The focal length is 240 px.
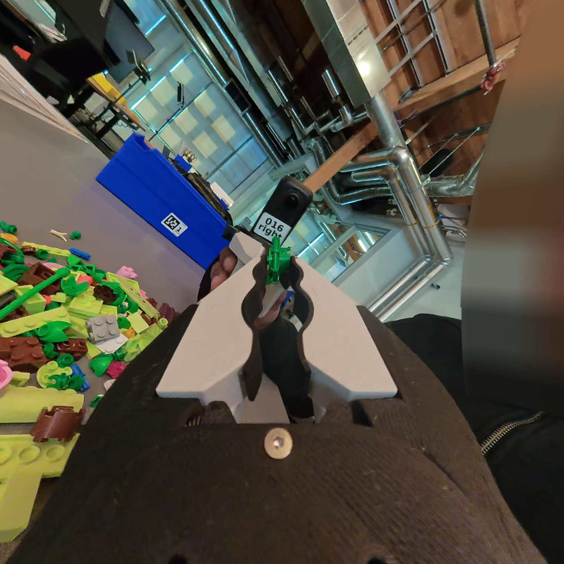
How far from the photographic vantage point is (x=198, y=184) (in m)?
1.616

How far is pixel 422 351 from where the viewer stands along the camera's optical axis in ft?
1.160

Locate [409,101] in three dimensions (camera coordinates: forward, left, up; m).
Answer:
(2.616, -1.408, 1.992)

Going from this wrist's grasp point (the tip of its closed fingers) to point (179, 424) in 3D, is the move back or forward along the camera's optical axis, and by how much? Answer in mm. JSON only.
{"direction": "back", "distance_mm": 96}

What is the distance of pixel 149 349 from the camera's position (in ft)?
0.248

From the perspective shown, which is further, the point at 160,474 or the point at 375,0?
the point at 375,0

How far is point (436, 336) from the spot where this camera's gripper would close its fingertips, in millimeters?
337

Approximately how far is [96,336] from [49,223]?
0.144m

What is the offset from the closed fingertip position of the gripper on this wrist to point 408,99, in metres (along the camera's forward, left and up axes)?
(2.574, -1.461, 2.089)

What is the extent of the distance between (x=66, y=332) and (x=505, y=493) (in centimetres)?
35.3

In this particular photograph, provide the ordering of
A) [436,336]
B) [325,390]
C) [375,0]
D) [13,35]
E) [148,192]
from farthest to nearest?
[375,0]
[13,35]
[148,192]
[436,336]
[325,390]

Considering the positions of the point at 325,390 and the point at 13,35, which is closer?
the point at 325,390

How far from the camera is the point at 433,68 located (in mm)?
2496

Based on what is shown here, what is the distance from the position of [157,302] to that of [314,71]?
14.672 feet

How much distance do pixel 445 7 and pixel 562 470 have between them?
342.5cm

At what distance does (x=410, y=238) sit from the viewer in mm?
3344

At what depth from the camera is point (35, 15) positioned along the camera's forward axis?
3528 mm

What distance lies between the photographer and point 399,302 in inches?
122.91

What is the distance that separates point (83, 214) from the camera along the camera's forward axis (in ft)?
0.914

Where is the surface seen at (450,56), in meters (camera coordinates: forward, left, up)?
(2.293, -1.635, 2.184)

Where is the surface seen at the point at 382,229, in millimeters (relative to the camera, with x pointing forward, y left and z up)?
(3599, -1535, 798)

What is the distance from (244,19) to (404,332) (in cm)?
515.7

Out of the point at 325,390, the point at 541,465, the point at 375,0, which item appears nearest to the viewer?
the point at 325,390

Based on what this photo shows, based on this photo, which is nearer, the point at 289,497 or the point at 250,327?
the point at 289,497

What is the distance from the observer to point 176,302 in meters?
0.308

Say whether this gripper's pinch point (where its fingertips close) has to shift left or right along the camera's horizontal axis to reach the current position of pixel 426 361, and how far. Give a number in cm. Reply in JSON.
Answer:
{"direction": "right", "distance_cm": 20.4}

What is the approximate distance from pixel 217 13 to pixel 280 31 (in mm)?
1186
